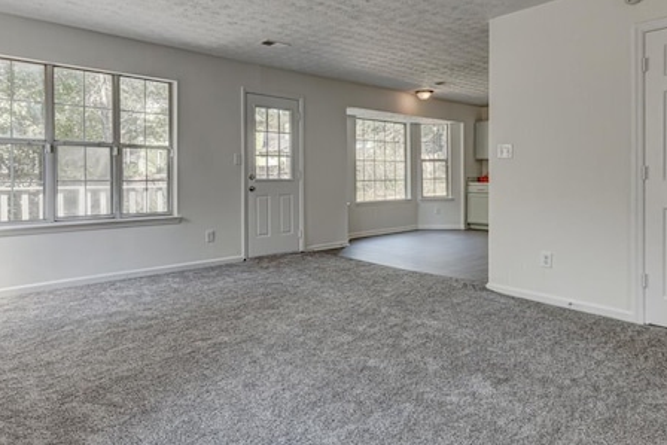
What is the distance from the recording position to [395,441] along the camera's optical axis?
182 centimetres

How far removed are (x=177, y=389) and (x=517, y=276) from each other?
2910 mm

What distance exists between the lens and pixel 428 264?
5.34 metres

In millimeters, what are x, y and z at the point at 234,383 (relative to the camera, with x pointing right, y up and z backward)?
(-501, -799, -2309)

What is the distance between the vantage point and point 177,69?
4746 millimetres

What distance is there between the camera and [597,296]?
3.47 m

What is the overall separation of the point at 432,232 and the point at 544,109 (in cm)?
473

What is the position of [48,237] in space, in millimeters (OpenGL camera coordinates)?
(-2633, -129, -4067)

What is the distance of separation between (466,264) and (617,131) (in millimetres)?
2426

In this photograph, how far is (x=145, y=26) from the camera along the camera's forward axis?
3.99 metres

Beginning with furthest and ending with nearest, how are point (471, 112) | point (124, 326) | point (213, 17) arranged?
point (471, 112), point (213, 17), point (124, 326)

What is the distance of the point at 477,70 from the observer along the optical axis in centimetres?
578

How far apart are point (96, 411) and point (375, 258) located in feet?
13.3

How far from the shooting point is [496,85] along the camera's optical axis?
3919 mm

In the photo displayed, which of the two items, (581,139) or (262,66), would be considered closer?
(581,139)

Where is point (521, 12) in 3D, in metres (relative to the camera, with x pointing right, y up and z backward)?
(1.58, 1.77, -3.68)

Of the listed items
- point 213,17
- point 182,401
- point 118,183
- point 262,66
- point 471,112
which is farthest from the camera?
point 471,112

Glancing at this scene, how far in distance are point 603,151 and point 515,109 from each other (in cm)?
78

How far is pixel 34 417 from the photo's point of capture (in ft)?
6.47

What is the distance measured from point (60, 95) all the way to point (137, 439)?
139 inches

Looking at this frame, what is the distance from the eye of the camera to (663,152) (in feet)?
10.1

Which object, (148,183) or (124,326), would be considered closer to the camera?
(124,326)

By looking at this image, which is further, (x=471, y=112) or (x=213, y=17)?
(x=471, y=112)
